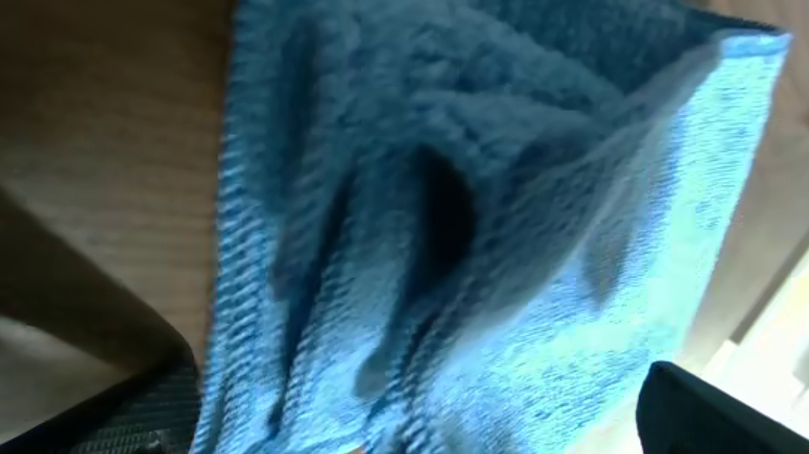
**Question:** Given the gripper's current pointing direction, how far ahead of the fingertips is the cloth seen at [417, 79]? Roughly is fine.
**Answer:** About 2 centimeters.

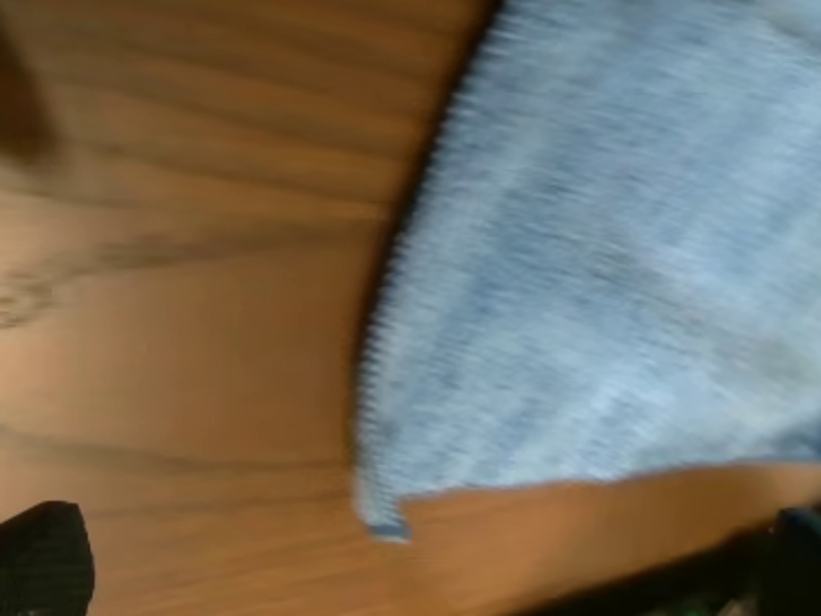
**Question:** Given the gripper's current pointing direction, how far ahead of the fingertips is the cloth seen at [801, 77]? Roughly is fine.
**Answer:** About 12 centimeters.

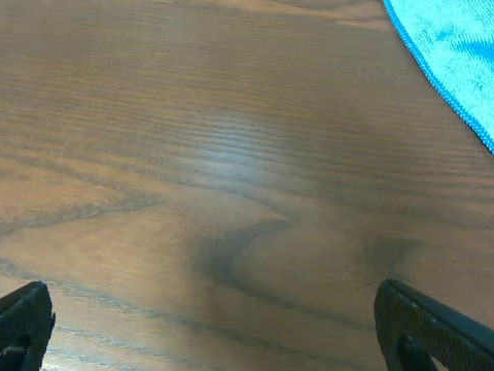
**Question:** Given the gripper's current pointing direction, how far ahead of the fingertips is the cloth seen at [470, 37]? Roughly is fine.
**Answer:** About 21 centimeters.

